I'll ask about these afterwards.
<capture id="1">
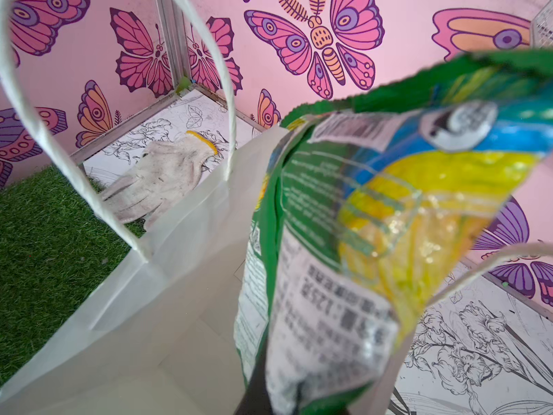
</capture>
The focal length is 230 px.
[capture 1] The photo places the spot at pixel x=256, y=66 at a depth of 46.5 cm.
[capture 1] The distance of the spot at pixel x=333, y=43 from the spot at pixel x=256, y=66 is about 16.8 cm.
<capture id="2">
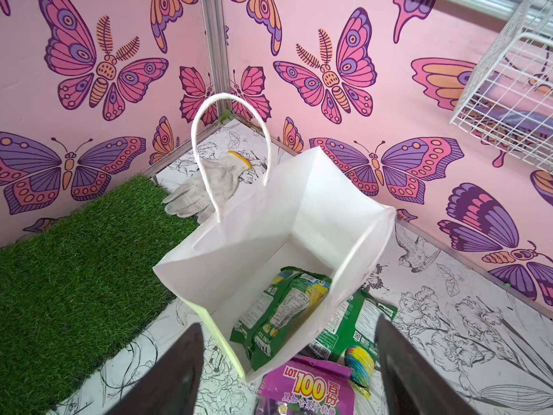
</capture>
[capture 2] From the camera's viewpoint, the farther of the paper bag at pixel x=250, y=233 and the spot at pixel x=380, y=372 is the spot at pixel x=380, y=372.
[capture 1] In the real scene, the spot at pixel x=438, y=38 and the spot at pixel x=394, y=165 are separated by 36.1 cm, point to point.
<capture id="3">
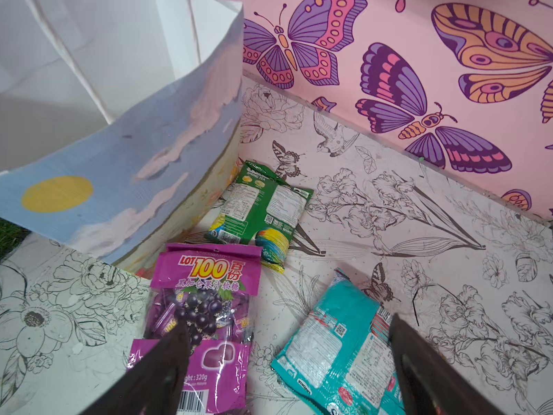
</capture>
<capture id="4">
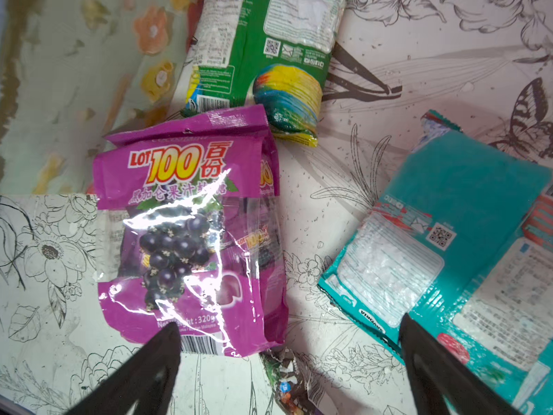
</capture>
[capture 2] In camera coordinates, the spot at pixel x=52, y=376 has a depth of 36.6 cm.
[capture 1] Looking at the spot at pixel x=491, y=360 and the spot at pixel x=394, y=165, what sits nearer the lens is the spot at pixel x=394, y=165.
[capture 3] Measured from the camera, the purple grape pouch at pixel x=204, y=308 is 28.7 cm away.
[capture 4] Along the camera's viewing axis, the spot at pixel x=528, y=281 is 11.9 cm out.
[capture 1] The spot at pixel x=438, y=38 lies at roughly 28.7 cm from the camera.
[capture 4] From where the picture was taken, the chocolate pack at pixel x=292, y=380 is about 19.1 cm away.
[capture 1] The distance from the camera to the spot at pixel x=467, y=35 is 27.2 cm.
